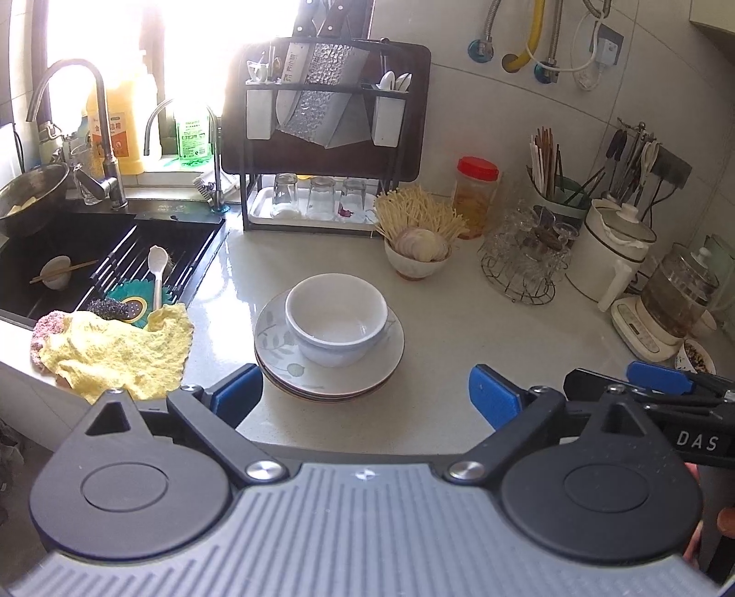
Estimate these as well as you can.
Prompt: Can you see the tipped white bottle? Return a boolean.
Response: false

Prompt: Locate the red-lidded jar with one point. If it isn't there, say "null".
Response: (476, 195)

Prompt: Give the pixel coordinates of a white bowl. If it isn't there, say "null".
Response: (336, 318)

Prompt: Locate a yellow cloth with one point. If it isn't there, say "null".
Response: (118, 353)

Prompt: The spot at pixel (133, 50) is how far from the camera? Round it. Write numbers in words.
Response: fifty-nine centimetres

